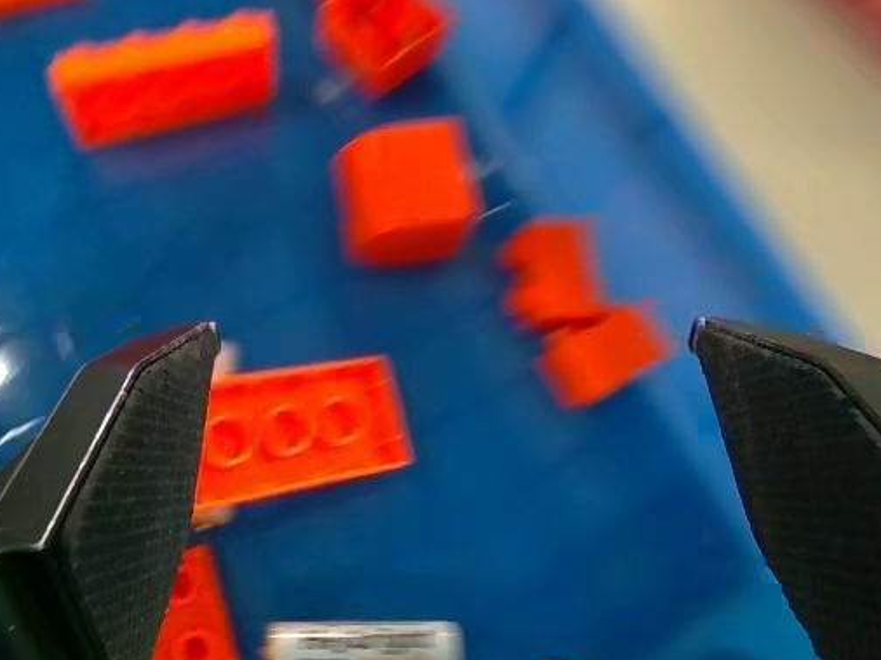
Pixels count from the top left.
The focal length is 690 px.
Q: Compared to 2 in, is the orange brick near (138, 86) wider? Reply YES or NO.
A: NO.
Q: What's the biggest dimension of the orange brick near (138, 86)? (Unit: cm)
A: About 6.6 cm.
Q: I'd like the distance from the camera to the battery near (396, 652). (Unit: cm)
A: About 16.7 cm.
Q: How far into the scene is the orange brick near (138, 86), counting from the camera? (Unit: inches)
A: About 7.9 in.
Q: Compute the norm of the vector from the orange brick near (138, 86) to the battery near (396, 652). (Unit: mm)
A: About 169 mm.
